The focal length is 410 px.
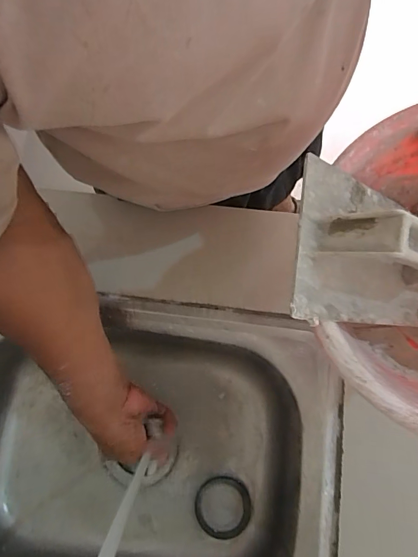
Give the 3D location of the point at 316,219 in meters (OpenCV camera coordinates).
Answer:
(0.074, -0.041, 0.282)

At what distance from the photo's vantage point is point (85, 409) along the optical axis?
0.441 meters

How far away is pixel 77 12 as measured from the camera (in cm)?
16.2

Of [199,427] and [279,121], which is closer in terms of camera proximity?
[279,121]

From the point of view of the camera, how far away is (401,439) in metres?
0.475

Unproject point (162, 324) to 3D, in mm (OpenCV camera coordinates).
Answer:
(-58, 58, 509)

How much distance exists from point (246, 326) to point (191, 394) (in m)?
0.166

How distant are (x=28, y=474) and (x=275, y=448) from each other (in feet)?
1.151

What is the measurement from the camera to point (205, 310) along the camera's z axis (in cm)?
51.0

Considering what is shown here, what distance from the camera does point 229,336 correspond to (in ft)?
1.667

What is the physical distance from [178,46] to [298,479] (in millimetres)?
474

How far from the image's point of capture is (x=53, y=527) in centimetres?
55.9

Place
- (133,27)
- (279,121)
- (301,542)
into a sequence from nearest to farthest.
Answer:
1. (133,27)
2. (279,121)
3. (301,542)

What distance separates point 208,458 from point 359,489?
0.685 ft

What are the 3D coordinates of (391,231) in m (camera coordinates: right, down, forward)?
(0.113, -0.029, 0.251)

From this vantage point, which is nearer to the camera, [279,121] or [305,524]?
[279,121]

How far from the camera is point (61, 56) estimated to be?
0.568 ft

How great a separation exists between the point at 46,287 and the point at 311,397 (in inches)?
12.94

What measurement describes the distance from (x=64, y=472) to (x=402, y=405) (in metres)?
0.496

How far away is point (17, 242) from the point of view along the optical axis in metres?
0.355

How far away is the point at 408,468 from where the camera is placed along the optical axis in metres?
0.467

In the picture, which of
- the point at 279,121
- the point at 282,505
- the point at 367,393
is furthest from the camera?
the point at 282,505
